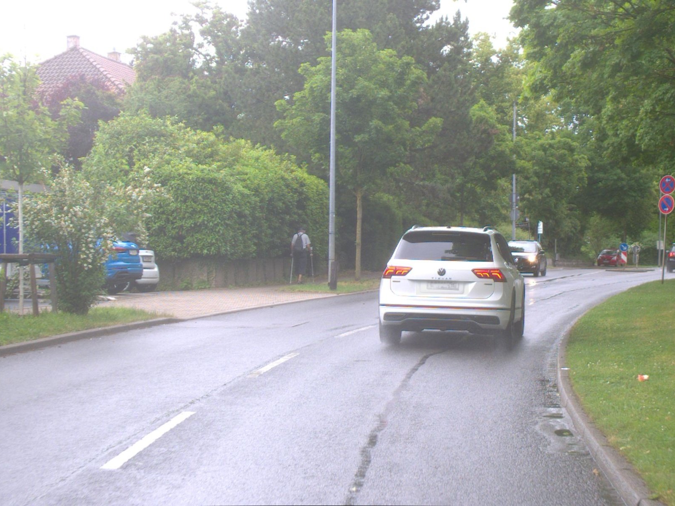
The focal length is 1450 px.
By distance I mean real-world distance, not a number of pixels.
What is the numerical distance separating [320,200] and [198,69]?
11.5 metres

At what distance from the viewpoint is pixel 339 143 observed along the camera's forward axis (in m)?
41.7

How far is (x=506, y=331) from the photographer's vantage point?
18397mm

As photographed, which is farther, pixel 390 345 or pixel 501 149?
pixel 501 149

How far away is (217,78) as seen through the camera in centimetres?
5188

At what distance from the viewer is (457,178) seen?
5884 centimetres

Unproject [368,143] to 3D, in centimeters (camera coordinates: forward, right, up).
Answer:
(4212, 89, 318)

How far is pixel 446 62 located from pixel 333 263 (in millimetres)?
8657

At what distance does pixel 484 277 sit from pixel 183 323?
7091 mm

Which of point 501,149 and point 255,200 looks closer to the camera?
point 255,200

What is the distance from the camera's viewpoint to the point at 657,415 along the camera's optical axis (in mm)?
11718

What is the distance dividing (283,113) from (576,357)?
32139 mm

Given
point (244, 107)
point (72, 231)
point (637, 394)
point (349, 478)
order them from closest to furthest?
point (349, 478), point (637, 394), point (72, 231), point (244, 107)

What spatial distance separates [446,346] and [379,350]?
1.78 metres

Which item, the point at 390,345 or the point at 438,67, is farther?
the point at 438,67

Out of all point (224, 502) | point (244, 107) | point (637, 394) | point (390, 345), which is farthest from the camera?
point (244, 107)

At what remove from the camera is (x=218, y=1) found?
183ft

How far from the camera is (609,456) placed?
32.1 feet

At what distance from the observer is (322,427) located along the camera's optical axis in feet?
37.4

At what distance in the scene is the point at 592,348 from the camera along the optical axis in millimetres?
18538

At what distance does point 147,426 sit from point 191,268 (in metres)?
26.8

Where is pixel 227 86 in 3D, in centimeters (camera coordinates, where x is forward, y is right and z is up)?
(5236, -400, 602)

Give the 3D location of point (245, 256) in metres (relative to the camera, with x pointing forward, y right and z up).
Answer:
(38.48, -2.44, -0.10)
